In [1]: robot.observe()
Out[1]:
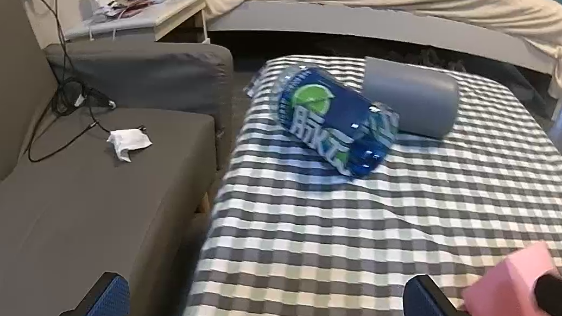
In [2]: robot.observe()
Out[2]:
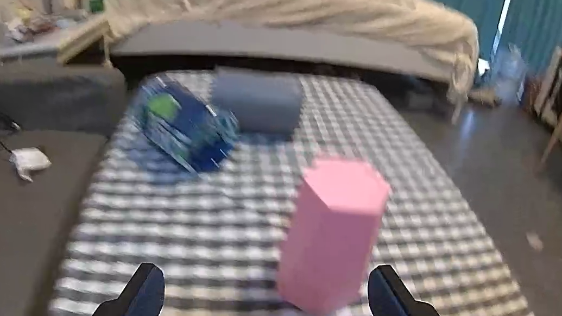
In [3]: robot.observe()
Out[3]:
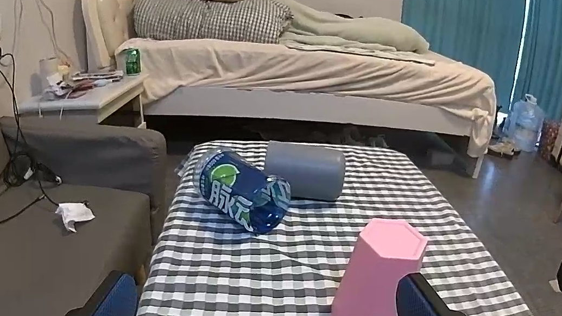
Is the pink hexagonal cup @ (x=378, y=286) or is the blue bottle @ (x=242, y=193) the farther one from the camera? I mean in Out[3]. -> The blue bottle.
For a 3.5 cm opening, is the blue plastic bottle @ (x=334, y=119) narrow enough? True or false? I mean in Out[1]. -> False.
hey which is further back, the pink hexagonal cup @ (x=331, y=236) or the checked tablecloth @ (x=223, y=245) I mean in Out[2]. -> The checked tablecloth.
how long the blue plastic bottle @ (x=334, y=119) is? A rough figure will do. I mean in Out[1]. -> 11 cm.
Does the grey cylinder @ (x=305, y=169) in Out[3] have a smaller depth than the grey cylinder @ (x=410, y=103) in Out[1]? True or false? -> False.
